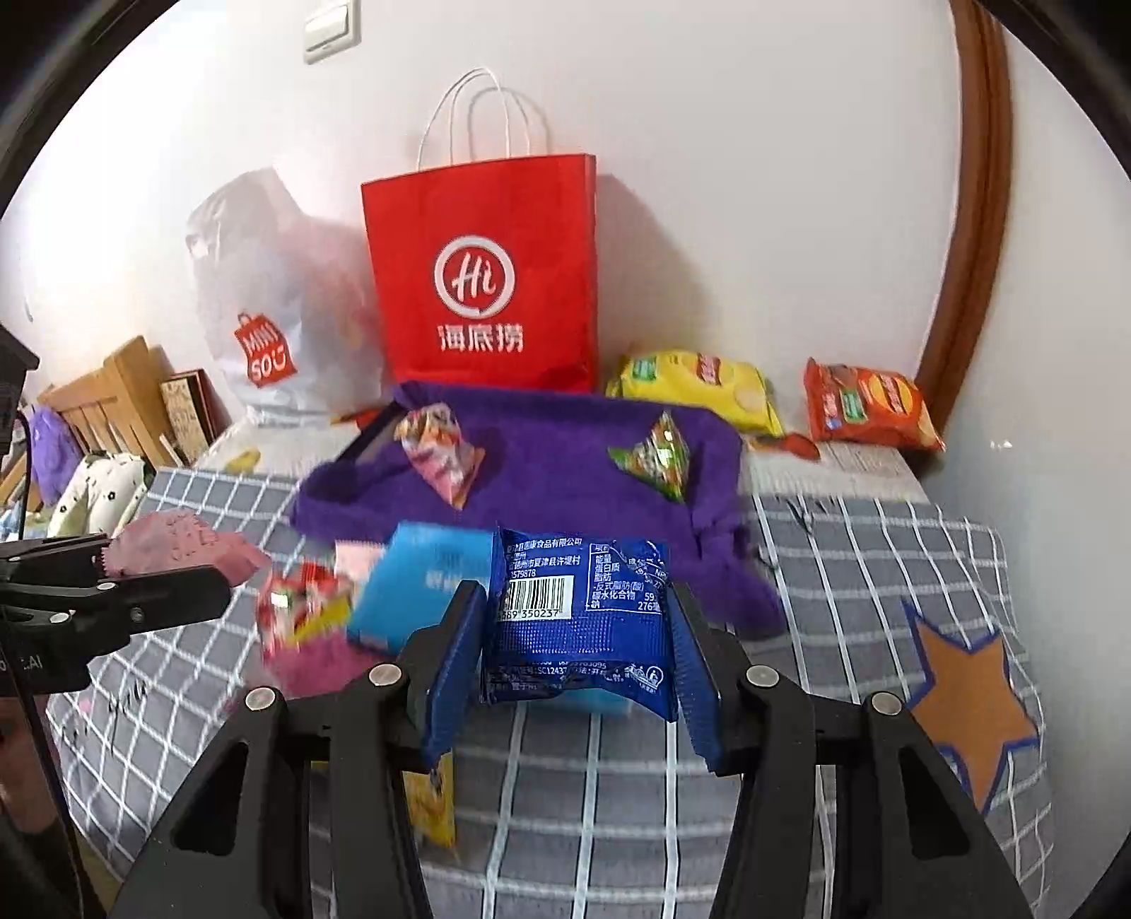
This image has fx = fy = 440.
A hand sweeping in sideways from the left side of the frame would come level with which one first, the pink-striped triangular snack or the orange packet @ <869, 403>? The pink-striped triangular snack.
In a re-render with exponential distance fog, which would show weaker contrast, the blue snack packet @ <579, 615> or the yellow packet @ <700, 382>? The yellow packet.
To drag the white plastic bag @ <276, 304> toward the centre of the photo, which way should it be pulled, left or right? Right.
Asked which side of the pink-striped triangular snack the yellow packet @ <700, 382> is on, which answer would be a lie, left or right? Left.
